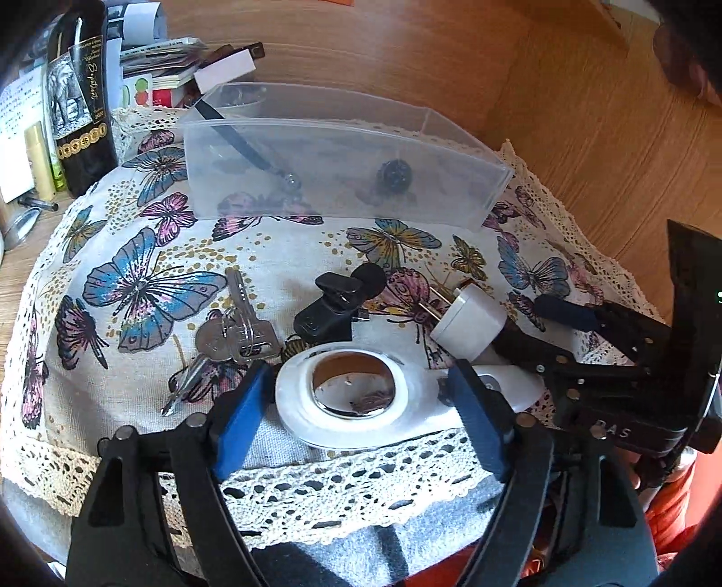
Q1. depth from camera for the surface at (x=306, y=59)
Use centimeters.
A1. 28.6

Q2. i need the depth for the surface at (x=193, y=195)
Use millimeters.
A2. 152

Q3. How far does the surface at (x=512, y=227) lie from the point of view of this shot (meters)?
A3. 0.291

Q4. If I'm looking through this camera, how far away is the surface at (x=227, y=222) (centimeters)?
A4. 17.3

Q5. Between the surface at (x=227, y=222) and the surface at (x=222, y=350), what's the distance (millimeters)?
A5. 98

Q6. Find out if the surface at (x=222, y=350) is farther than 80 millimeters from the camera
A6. yes

